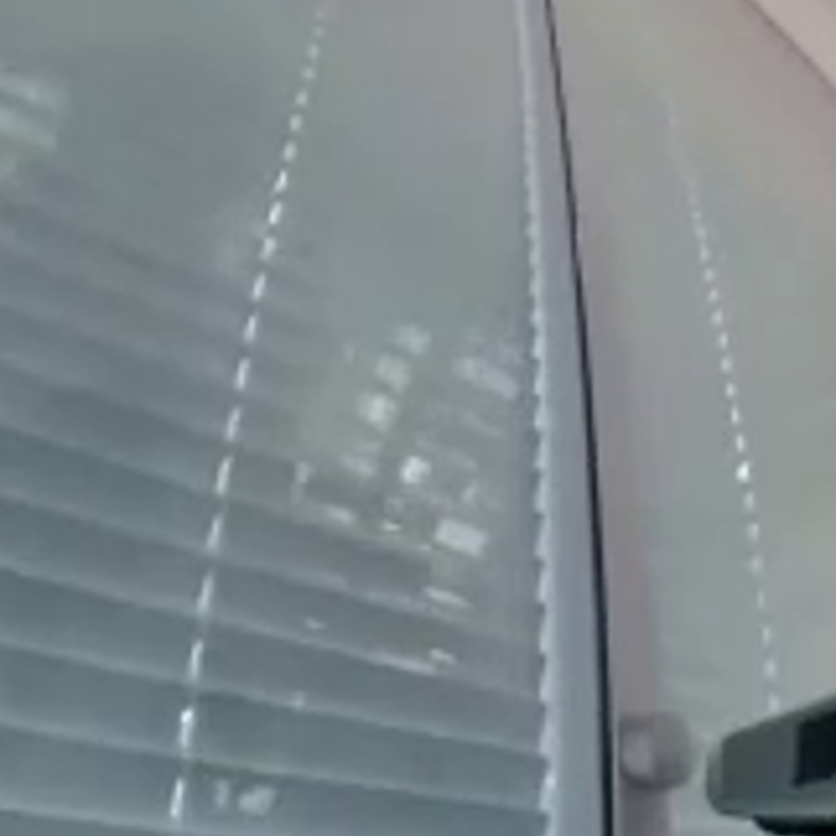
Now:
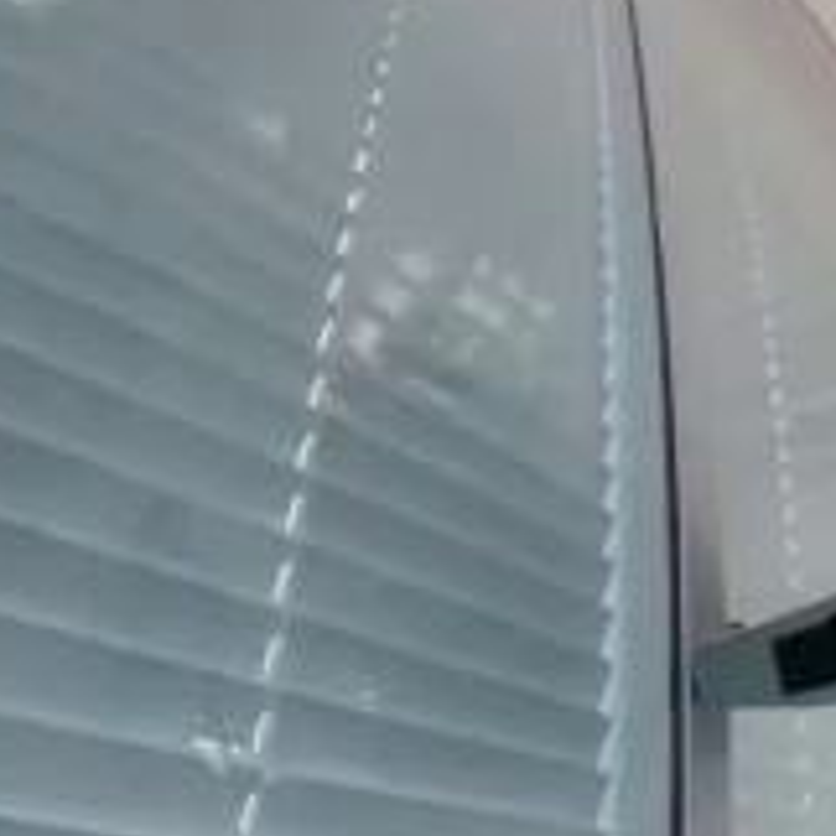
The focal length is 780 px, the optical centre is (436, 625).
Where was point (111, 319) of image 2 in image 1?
[23, 439]
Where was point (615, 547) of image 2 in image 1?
[547, 590]
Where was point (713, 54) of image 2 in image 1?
[665, 70]
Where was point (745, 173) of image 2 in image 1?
[700, 189]
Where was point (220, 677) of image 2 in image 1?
[137, 757]
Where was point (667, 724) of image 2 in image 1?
[597, 760]
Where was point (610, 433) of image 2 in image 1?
[541, 480]
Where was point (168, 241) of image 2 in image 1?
[75, 357]
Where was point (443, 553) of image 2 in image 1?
[360, 619]
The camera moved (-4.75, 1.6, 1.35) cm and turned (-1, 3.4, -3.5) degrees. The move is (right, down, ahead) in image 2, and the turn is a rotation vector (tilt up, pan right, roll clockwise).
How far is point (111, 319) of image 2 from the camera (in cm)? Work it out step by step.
Match in image 1: (23, 439)
Lens distortion: too large to triangulate
Depth by eye ≈ 20.5 cm
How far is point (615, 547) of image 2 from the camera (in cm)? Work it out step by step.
Match in image 1: (547, 590)
Lens distortion: small
Corrected for the turn = (547, 590) rotated by (1, -3.4, 3.5) degrees = (503, 582)
Disparity in x = 503 − 615 = -112 px
Pixels from centre = 503 − 436 = 67 px
Depth = (focal length × move right − pixels from centre × move ahead) / disparity = (780 × (-4.75) − 67 × 1.35) / (-112) = (-3705 − 90.45) / (-112) = -3795.45 / (-112) = 33.9 cm
